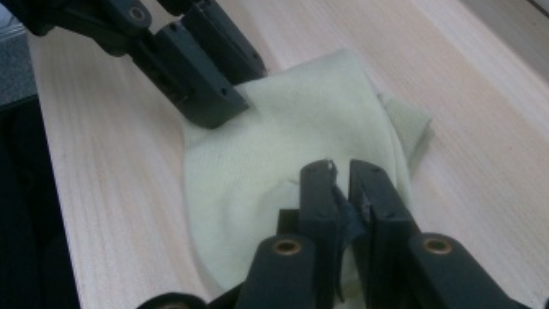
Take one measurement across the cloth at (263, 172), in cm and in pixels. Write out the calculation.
True size ≈ 9.8 cm
Opposite edges: (188, 210), (403, 103)
Size in pixels = √((403 - 188)² + (210 - 103)²) = 240 px
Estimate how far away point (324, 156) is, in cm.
12.2
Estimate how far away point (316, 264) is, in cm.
6.3
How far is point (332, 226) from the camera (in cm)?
6.8
